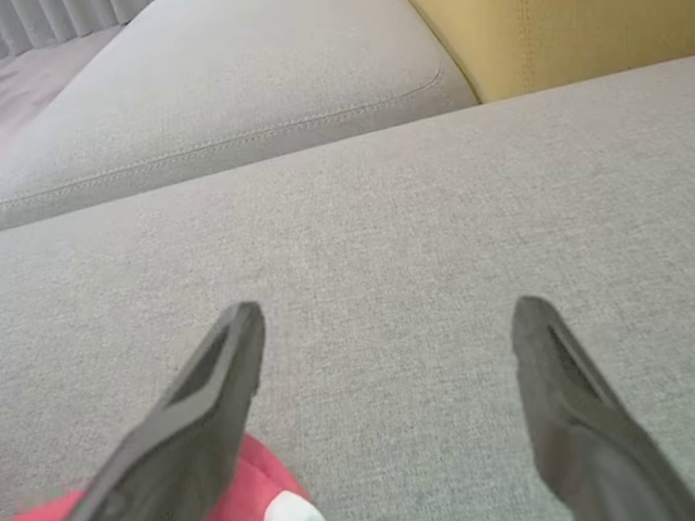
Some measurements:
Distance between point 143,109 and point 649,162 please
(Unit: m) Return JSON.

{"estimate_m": 0.539}

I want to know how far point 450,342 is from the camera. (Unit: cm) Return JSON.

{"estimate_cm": 22.9}

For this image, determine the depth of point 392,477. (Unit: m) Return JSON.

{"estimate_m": 0.191}

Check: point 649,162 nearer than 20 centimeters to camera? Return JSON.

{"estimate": false}

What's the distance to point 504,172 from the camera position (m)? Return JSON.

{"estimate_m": 0.324}

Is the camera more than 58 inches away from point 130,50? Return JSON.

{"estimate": false}

